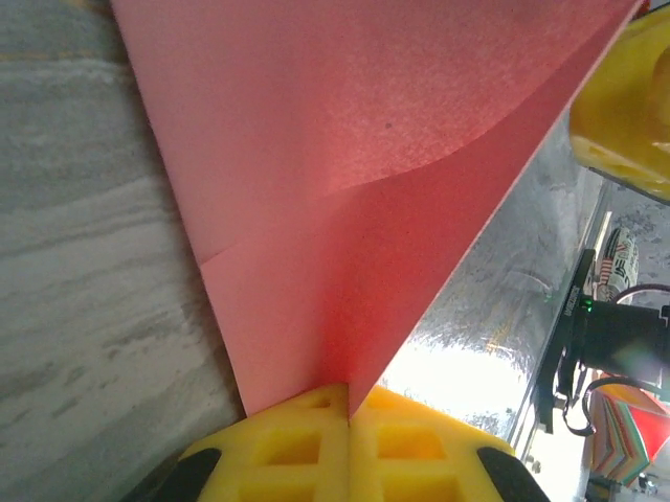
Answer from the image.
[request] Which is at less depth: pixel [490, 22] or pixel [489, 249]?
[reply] pixel [490, 22]
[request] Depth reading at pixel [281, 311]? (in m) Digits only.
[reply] 0.076
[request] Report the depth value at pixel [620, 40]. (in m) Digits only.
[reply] 0.078
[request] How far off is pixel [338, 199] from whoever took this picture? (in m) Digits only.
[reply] 0.077
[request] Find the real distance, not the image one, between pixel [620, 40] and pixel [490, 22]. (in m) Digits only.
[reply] 0.030
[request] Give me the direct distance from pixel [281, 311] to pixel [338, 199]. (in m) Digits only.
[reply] 0.023
